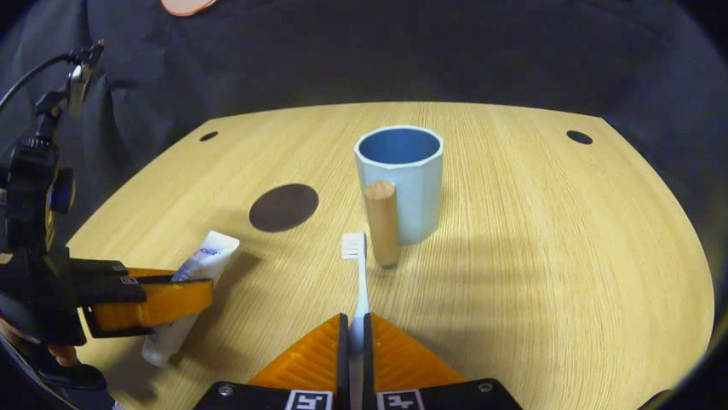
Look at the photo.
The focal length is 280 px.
| range the bench at (x=528, y=297) to point (x=374, y=117) | 0.46 meters |
| point (x=316, y=112) vs point (x=415, y=406) depth delta | 0.56 meters |
| the bench at (x=528, y=297) depth (from camera) | 0.20 meters |
| dist point (x=537, y=115) to point (x=438, y=24) | 0.28 meters |
| point (x=278, y=407) depth value | 0.06 meters |
| farther-by point (x=537, y=115) vs point (x=438, y=24) | 0.07 meters |
| point (x=462, y=233) range from camera | 0.27 meters |
| camera-to-point (x=374, y=117) distance | 0.54 meters |
